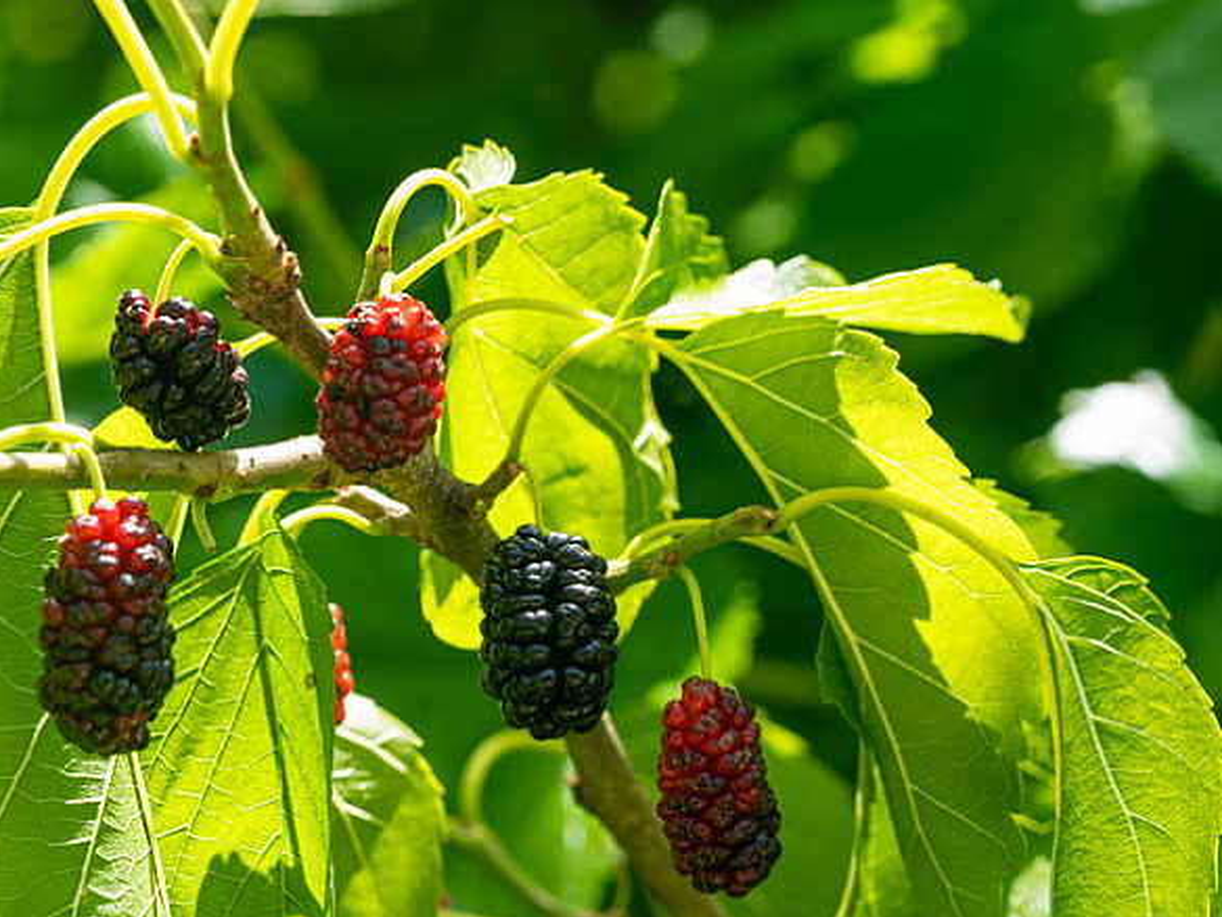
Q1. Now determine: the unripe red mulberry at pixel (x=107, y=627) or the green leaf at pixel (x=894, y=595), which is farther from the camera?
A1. The green leaf.

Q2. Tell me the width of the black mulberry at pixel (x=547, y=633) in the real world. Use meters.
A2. 0.014 m.

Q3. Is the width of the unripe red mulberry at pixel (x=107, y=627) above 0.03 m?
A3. No.

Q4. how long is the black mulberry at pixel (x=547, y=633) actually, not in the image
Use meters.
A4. 0.022 m.

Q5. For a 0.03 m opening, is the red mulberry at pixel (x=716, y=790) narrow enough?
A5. Yes.

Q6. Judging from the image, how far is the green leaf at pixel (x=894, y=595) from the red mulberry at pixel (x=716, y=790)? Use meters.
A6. 0.029 m.

